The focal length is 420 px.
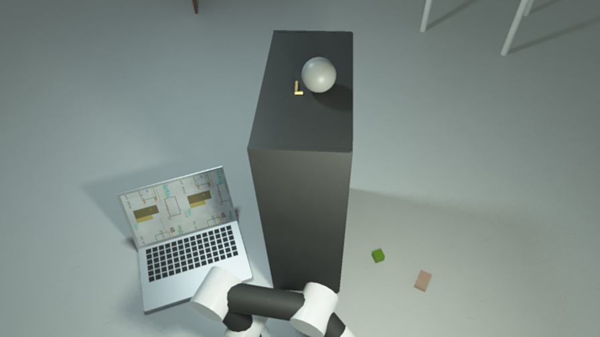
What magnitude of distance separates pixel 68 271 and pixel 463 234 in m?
1.19

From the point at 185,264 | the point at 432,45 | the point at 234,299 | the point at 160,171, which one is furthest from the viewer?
the point at 432,45

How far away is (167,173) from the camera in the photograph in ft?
4.83

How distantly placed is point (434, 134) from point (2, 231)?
59.33 inches

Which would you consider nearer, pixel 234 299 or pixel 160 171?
pixel 234 299

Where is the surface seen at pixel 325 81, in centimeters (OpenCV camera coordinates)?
(4.8, -16.4, 78.3)

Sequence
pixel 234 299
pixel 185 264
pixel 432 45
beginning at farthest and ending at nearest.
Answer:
pixel 432 45, pixel 185 264, pixel 234 299

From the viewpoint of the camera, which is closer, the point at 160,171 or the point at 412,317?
the point at 412,317

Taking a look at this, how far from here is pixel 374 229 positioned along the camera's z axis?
1.30 metres

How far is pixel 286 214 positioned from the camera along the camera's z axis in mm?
882

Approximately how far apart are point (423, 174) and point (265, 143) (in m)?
0.85

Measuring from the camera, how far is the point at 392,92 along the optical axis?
1714 millimetres

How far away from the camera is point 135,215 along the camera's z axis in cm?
122.8

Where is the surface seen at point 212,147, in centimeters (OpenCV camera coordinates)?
(-32.4, -7.8, 154.7)

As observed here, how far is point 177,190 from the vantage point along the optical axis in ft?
4.06

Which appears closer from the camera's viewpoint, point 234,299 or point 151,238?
point 234,299

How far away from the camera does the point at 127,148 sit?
61.29 inches

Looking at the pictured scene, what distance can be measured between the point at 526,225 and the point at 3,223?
1664 mm

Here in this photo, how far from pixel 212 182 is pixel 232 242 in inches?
7.53

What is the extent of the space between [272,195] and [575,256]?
3.152 feet

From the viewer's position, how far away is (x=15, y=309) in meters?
1.17

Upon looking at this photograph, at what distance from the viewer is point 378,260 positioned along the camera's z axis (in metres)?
1.21

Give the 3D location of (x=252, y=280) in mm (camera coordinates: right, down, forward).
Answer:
(-138, 323, 1202)
